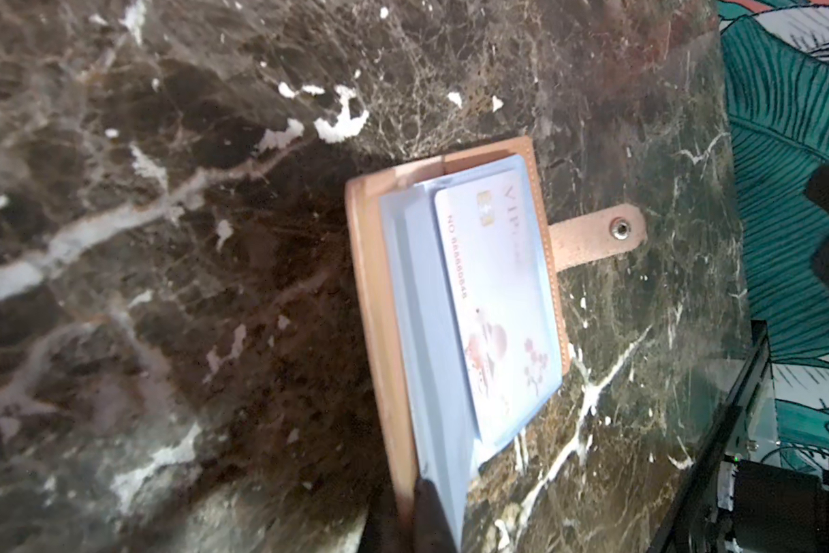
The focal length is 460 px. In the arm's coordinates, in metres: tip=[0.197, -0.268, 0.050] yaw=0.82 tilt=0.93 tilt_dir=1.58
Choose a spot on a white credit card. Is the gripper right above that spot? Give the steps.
White credit card: pixel (481, 210)
Going straight down, the gripper lands at: (298, 465)
Error right in the image ~ 0.065 m
Error up in the image ~ 0.070 m
Image right, in the arm's axes = (cos(yaw), sin(yaw)) = (cos(0.82), sin(0.82)) = (0.682, 0.731)
Image up, in the arm's axes = (-sin(yaw), cos(yaw)) = (-0.731, 0.682)
Move = error right * image right + error up * image up = 0.065 * (0.682, 0.731) + 0.070 * (-0.731, 0.682) = (-0.007, 0.095) m
Target = tip + move = (0.197, -0.268) + (-0.007, 0.095) = (0.190, -0.173) m
Distance to move = sqrt((-0.007)**2 + 0.095**2) = 0.095 m
Lined up (within 0.02 m)? 0.095 >= 0.02, so no
